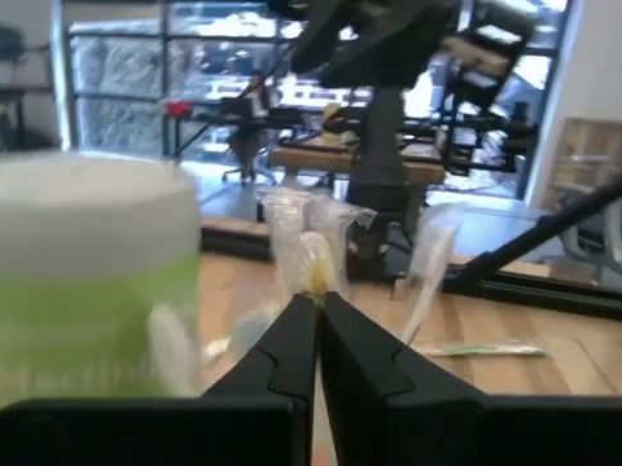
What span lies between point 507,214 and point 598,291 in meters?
3.661

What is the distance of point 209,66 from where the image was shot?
14.672 feet

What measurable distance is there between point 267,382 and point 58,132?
5139 millimetres

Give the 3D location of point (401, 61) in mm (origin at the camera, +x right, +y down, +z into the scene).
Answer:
(54, -103, 257)

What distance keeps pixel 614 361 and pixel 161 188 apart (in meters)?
0.520

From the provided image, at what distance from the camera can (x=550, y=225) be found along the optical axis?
54.9 cm

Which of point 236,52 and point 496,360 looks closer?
point 496,360

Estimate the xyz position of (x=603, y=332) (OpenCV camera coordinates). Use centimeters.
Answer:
(35.8, 12.2, 53.7)

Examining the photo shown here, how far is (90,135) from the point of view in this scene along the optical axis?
4.739 metres

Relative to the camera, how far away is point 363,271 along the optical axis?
2.025 feet

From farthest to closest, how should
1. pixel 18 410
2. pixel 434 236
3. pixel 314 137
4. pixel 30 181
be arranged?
pixel 314 137, pixel 434 236, pixel 30 181, pixel 18 410

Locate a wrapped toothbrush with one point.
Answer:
(301, 246)

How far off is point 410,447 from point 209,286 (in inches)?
20.70

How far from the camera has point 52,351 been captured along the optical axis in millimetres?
151

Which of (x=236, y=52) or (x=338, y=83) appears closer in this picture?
(x=338, y=83)

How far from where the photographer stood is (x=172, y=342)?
155mm

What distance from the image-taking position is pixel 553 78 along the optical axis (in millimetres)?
3821

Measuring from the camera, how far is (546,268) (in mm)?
674
